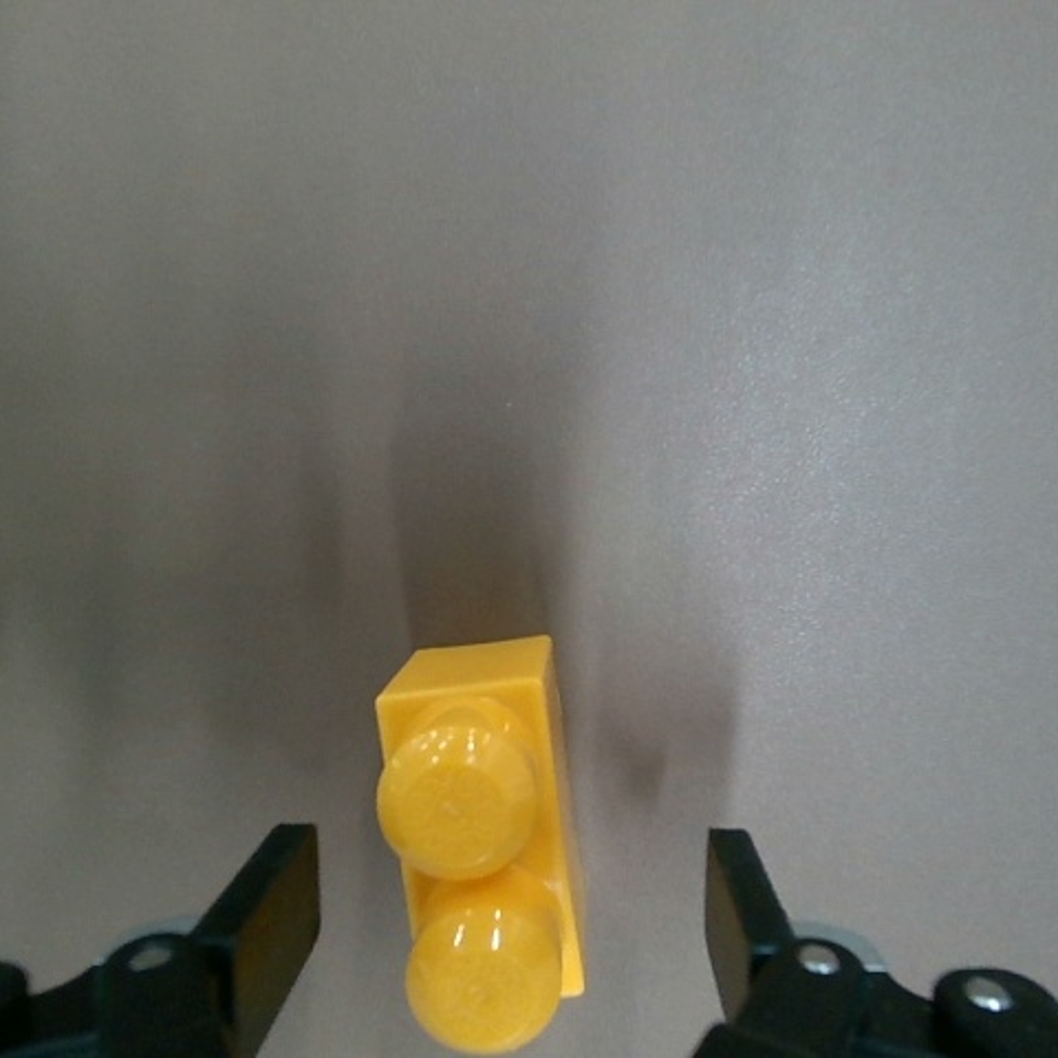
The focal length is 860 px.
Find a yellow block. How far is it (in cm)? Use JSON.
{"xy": [474, 787], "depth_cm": 13.5}
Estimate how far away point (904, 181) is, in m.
0.176
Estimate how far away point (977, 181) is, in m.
0.176
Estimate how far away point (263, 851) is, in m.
0.143
